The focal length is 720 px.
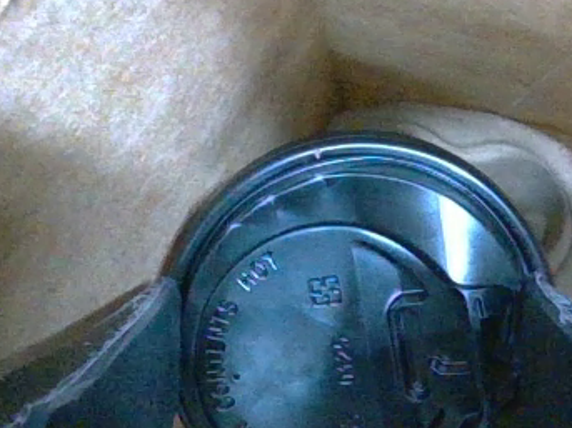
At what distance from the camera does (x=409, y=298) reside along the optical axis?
136mm

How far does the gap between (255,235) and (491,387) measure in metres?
0.05

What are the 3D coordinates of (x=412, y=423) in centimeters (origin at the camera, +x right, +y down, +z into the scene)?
(2.5, 4.1, 13.8)

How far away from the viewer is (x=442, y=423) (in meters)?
0.14

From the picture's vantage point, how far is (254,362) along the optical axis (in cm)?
13.9

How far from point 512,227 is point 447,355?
27 mm

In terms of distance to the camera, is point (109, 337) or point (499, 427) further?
point (499, 427)

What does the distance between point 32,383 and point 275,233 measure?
5.6 centimetres

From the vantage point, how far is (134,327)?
0.12 metres

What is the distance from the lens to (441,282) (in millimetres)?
134

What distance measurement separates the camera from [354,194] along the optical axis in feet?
0.45

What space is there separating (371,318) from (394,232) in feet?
0.06

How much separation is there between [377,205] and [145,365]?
5.2 centimetres

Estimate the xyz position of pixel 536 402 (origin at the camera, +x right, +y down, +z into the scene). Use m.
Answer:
(0.043, 0.032, 0.120)

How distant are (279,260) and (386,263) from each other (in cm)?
2.0

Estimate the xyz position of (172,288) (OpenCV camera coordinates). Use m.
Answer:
(-0.020, 0.013, 0.132)

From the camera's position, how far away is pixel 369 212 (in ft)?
0.45

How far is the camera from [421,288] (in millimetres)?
135

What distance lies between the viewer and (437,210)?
0.14 m
